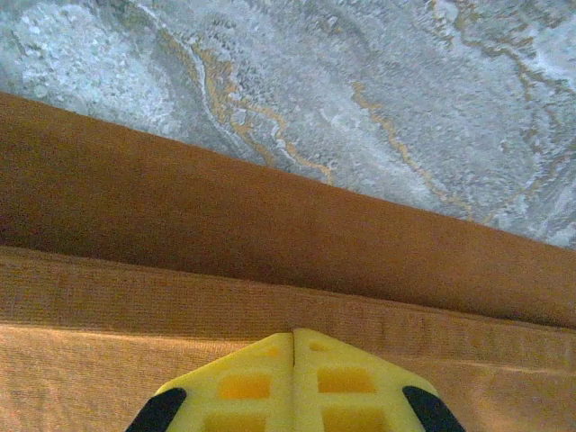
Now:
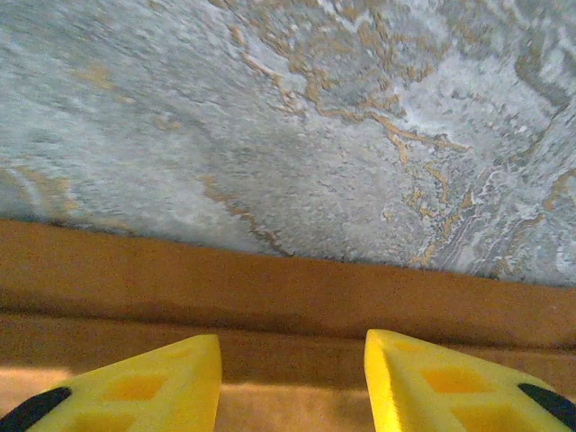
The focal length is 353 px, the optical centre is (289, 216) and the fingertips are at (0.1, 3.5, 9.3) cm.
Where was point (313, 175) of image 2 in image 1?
[449, 98]
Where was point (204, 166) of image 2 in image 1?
[357, 73]
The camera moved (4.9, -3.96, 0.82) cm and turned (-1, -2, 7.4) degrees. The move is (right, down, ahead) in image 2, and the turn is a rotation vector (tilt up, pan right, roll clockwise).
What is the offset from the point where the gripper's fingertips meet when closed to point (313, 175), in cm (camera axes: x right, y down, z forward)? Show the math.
Same point in image 1: (449, 98)
Lens distortion: small
Without the rotation = (449, 98) rotated by (1, 2, -7.4) degrees = (448, 68)
Parallax in x = 448 - 313 = 135 px
Pixels from centre = 448 - 289 = 159 px
Depth = (focal length · move right - pixels from centre · move ahead) / parallax = (353 · 4.9 - 159 · 0.82) / 135 = (1729.7 - 130.38) / 135 = 1599.32 / 135 = 11.8 cm
Right of the camera = (x - centre x) · depth / focal length = (313 - 289) · 11.8 / 353 = 0.8 cm
Down from the camera = (y - centre y) · depth / focal length = (175 - 216) · 11.8 / 353 = -1.4 cm
From the fingertips = (right, down, depth) - fingertips = (0.8, -1.4, 11.8) - (0.1, 3.5, 9.3) = (0.7, -4.9, 2.5) cm
Would closing now pinch that exact spot? no
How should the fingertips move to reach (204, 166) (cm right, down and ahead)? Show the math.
Same point in image 1: (357, 73)
Lens distortion: small
Without the rotation = (357, 73) rotated by (1, 2, -7.4) degrees = (351, 56)
Parallax in x = 351 - 204 = 147 px
Pixels from centre = 351 - 289 = 62 px
Depth = (focal length · move right - pixels from centre · move ahead) / parallax = (353 · 4.9 - 62 · 0.82) / 147 = (1729.7 - 50.84) / 147 = 1678.86 / 147 = 11.4 cm
Right of the camera = (x - centre x) · depth / focal length = (204 - 289) · 11.4 / 353 = -2.7 cm
Down from the camera = (y - centre y) · depth / focal length = (166 - 216) · 11.4 / 353 = -1.6 cm
From the fingertips = (right, down, depth) - fingertips = (-2.7, -1.6, 11.4) - (0.1, 3.5, 9.3) = (-2.8, -5.1, 2.1) cm
Would closing now pinch that exact spot? no
